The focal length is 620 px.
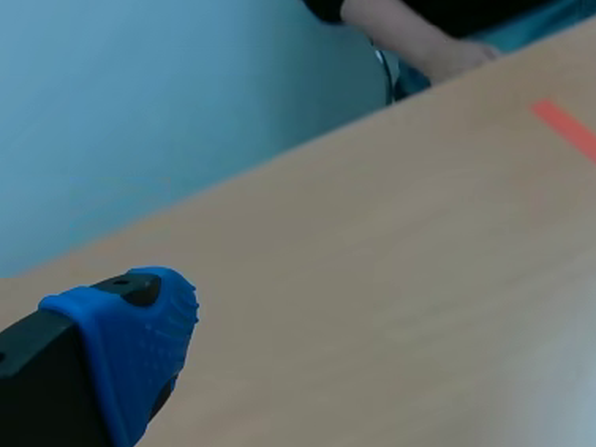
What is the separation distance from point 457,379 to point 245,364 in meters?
0.14

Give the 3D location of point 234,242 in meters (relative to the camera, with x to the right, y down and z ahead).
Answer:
(-0.049, 0.016, 0.512)

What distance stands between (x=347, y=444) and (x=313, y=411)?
33mm

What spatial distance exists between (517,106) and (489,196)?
4.58 inches

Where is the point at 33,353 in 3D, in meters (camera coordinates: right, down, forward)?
(-0.033, 0.016, 0.081)

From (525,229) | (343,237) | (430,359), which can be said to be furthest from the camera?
(343,237)

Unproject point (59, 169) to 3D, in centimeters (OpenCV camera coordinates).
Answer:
(-31.3, -7.0, 87.5)

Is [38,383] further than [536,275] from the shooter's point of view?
No

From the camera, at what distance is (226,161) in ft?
3.28

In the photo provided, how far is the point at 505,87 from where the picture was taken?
21.55 inches

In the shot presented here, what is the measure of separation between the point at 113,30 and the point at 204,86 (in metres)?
0.14

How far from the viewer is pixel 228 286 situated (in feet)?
1.56

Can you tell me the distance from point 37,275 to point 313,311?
283 mm

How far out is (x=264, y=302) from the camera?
449 millimetres

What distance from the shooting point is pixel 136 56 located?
872mm

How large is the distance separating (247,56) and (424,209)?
1.858 ft

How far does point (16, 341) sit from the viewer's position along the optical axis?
3.28 inches

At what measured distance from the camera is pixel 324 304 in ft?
1.40

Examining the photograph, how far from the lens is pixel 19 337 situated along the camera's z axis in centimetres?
8.4

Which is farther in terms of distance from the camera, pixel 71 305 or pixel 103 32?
pixel 103 32

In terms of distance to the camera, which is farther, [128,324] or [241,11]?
[241,11]

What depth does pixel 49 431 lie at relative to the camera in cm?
8.4

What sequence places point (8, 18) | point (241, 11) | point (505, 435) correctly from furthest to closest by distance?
1. point (241, 11)
2. point (8, 18)
3. point (505, 435)
